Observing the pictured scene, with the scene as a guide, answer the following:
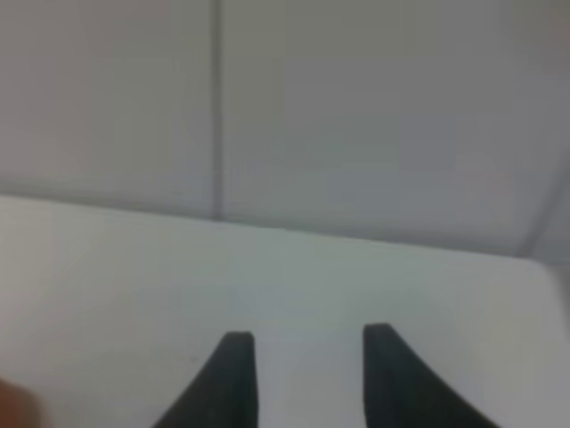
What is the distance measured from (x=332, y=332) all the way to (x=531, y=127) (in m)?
0.300

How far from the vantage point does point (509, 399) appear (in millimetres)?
535

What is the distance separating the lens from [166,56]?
56.9 cm

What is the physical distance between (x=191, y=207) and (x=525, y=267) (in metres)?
0.437

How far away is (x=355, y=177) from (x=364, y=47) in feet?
0.548

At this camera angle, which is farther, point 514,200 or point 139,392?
point 514,200

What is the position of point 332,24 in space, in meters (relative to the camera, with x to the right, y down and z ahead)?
(0.047, -0.184, 0.515)

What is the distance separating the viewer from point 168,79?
23.15 inches

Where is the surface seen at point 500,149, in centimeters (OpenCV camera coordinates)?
(23.7, -7.4, 59.2)

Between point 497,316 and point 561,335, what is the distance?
2.71 inches

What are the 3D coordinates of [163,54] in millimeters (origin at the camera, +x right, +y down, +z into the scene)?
(-126, -171, 568)

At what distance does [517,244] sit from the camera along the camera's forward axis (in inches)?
27.07

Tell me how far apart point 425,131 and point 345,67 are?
0.117 meters

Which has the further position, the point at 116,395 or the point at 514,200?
the point at 514,200

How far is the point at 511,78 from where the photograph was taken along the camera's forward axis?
1.740ft

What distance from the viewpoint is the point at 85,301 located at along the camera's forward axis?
592 millimetres

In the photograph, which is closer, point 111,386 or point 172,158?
point 111,386

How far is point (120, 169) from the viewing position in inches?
27.17

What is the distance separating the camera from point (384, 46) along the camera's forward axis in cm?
52.4

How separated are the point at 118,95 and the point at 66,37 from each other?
0.077 meters

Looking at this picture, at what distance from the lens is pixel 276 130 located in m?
0.614
